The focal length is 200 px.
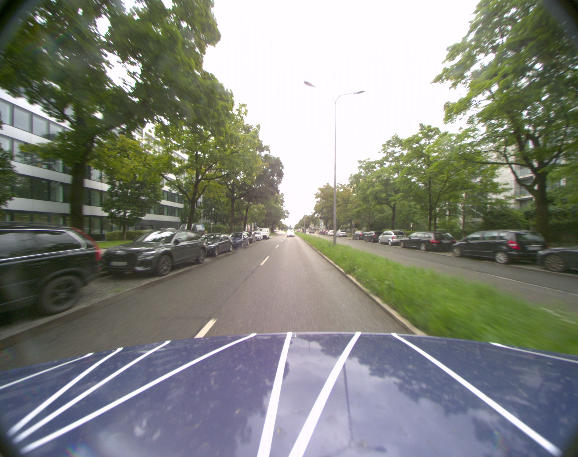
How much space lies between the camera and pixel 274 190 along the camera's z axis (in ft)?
76.7

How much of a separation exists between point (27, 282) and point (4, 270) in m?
0.34

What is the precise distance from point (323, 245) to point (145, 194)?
2388 cm

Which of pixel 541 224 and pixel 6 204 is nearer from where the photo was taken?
pixel 541 224

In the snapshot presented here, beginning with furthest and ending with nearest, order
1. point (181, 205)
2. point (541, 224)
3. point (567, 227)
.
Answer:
point (181, 205), point (567, 227), point (541, 224)

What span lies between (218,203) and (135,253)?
163ft

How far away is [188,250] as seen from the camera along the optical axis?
871 cm

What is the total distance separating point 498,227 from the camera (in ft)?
70.6

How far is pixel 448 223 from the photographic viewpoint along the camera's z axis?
30.8 m

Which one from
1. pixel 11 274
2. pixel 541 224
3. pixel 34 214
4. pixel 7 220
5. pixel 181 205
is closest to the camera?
pixel 11 274

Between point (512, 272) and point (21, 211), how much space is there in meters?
35.7

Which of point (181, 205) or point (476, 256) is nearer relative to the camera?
point (476, 256)

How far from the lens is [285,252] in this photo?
14530mm

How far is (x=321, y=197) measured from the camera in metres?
57.0

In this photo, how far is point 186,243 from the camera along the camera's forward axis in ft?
29.0

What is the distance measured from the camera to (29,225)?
2154 cm

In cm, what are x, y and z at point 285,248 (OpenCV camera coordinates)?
(-38, 150, 1730)

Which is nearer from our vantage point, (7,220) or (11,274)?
(11,274)

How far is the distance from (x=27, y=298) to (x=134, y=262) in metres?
2.94

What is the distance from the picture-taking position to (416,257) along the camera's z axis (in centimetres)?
1204

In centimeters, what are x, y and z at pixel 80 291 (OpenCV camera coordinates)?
(-456, 132, 443)

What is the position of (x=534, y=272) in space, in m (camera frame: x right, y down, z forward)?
(9.81, 1.68, 8.14)

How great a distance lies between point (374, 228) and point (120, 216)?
50423mm
